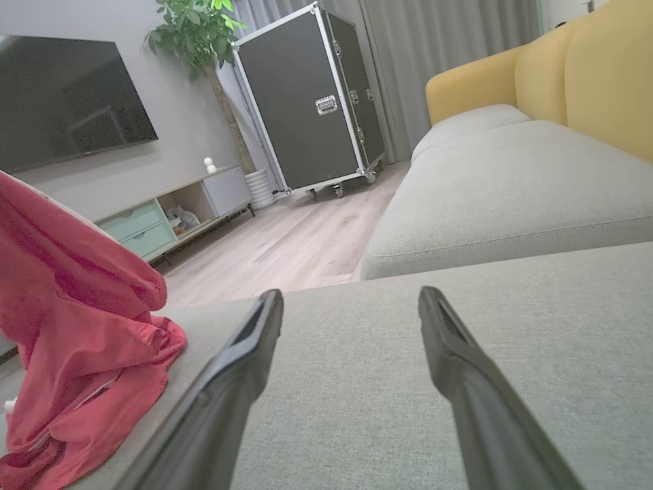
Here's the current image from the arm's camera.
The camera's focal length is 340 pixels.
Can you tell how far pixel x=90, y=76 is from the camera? Approx. 2.34m.
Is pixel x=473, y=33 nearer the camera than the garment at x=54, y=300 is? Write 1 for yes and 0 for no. 0
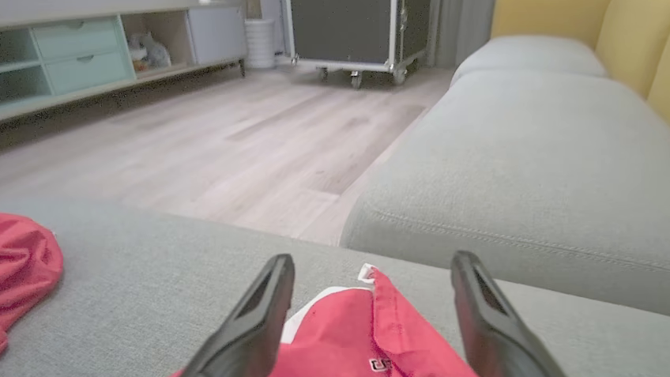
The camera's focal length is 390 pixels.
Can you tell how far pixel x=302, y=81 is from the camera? Approx. 2.86m.
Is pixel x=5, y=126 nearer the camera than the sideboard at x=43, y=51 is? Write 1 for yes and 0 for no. 0
